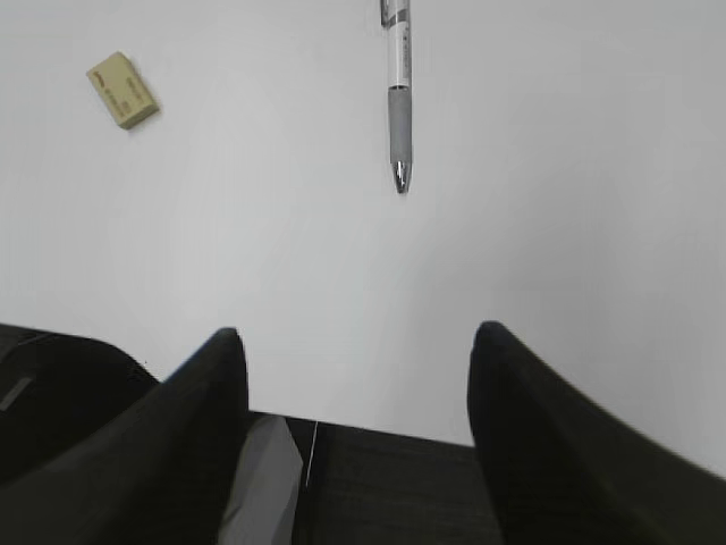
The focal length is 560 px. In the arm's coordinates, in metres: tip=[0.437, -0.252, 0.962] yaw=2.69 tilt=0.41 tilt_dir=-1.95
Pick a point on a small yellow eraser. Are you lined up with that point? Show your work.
Small yellow eraser: pixel (115, 78)
Spot straight below the gripper: (364, 292)
Offset right in the picture ~ -0.127 m
Offset up in the picture ~ 0.112 m
Picture right, in the arm's axes = (cos(yaw), sin(yaw)) = (cos(2.69), sin(2.69)) = (-0.900, 0.436)
Picture up, in the arm's axes = (-sin(yaw), cos(yaw)) = (-0.436, -0.900)
Move = offset right * picture right + offset up * picture up = -0.127 * (-0.900, 0.436) + 0.112 * (-0.436, -0.900) = (0.065, -0.156) m
Target = tip + move = (0.437, -0.252) + (0.065, -0.156) = (0.502, -0.408) m
Length of the move = sqrt(0.065**2 + (-0.156)**2) = 0.169 m
Lined up (within 0.02 m)? 0.169 >= 0.02, so no
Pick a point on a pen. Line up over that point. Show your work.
Pen: pixel (399, 50)
Spot straight below the gripper: (364, 292)
Offset right in the picture ~ 0.019 m
Offset up in the picture ~ 0.128 m
Picture right, in the arm's axes = (cos(yaw), sin(yaw)) = (cos(2.69), sin(2.69)) = (-0.900, 0.436)
Picture up, in the arm's axes = (-sin(yaw), cos(yaw)) = (-0.436, -0.900)
Move = offset right * picture right + offset up * picture up = 0.019 * (-0.900, 0.436) + 0.128 * (-0.436, -0.900) = (-0.073, -0.107) m
Target = tip + move = (0.437, -0.252) + (-0.073, -0.107) = (0.364, -0.359) m
Length of the move = sqrt((-0.073)**2 + (-0.107)**2) = 0.130 m
Lined up already (within 0.02 m)? 0.130 >= 0.02, so no
